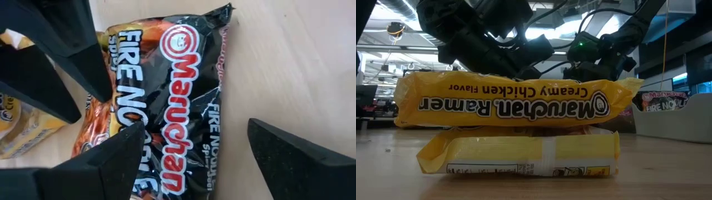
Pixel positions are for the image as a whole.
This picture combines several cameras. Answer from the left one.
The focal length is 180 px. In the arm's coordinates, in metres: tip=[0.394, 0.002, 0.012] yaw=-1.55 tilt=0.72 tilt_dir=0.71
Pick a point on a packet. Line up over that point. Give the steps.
Packet: at (178, 83)
Spot straight below the gripper: (194, 130)
Gap right in the picture ≈ -0.001 m
Gap up in the picture ≈ 0.026 m
Picture right, in the arm's axes = (cos(yaw), sin(yaw)) = (cos(-1.55), sin(-1.55)) = (0.021, -1.000)
Picture up, in the arm's axes = (-sin(yaw), cos(yaw)) = (1.000, 0.021)
Move = gap right × picture right + gap up × picture up = -0.001 × (0.021, -1.000) + 0.026 × (1.000, 0.021) = (0.026, 0.002) m
New position = tip + move = (0.394, 0.002) + (0.026, 0.002) = (0.420, 0.004) m
Distance to move = √(0.026² + 0.002²) = 0.026 m
Lined up to begin with (within 0.02 m)? 0.026 ≥ 0.02, so no
